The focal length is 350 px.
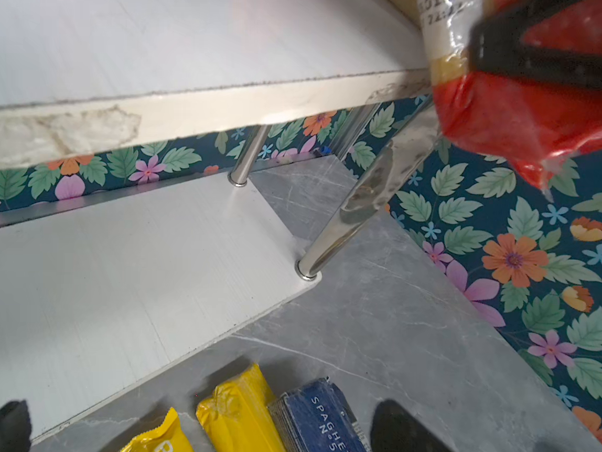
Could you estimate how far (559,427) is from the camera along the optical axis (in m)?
0.619

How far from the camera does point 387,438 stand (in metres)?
0.098

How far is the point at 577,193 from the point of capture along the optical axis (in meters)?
0.650

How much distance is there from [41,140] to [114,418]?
0.345 meters

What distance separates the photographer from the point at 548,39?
0.518 ft

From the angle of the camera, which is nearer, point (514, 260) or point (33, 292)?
point (33, 292)

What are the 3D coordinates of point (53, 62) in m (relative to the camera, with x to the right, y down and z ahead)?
(-0.060, -0.038, 0.073)

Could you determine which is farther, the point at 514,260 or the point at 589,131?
the point at 514,260

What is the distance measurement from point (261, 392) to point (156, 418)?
0.114 meters

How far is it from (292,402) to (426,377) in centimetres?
26.2

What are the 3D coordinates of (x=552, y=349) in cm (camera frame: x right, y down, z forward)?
(39.7, 19.1, 72.2)

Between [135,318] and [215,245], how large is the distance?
0.443 ft

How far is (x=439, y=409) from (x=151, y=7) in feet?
1.837

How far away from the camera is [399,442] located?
0.307 feet

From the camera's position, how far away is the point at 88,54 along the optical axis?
81 millimetres

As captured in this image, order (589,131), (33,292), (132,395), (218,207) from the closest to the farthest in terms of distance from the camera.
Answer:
(589,131)
(33,292)
(132,395)
(218,207)

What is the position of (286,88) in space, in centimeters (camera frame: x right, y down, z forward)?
(-0.6, -4.3, 12.1)

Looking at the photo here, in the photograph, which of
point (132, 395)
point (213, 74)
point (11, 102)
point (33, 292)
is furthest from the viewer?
point (132, 395)

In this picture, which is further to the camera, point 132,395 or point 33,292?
point 132,395

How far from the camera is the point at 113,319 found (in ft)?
1.023

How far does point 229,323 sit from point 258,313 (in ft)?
0.129

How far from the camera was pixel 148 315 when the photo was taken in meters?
0.332

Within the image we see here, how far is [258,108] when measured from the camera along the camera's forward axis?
119mm
